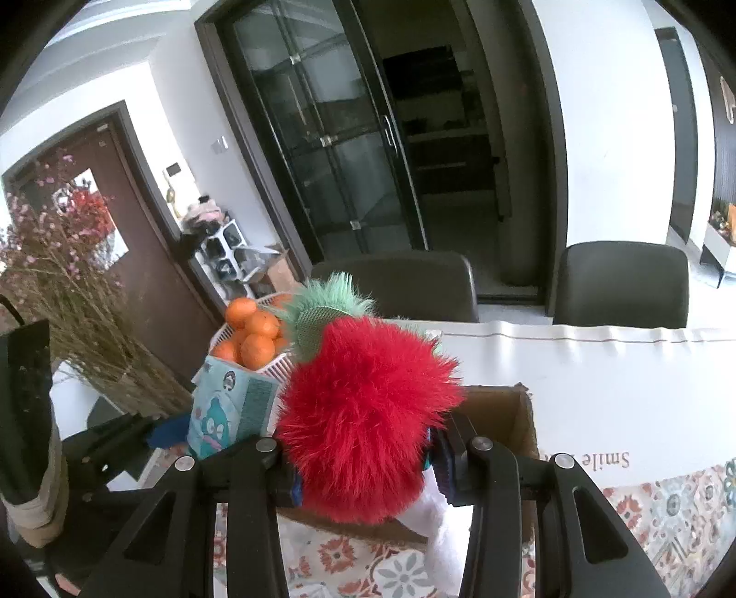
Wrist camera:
Of pixel column 293, row 188 and pixel column 248, row 344, which is a longer way from the camera?
A) pixel column 248, row 344
B) pixel column 293, row 188
Answer: B
Of pixel column 356, row 463 and pixel column 555, row 410, which lies nearer to the camera?
A) pixel column 555, row 410
B) pixel column 356, row 463
Answer: B
Find the distance between pixel column 479, row 227 and the camera.
A) 2237 mm
B) 3426 mm
Answer: A
Camera distance of pixel column 555, row 317?
A) 727 mm
B) 474 mm
Answer: B
Depth of pixel column 248, row 273 from the viewer?
A) 1676 mm
B) 3644 mm
Answer: A
Tell me how far it is between pixel column 248, row 273 and pixel column 555, row 410.
A) 3743 mm
B) 1758 mm
Answer: B
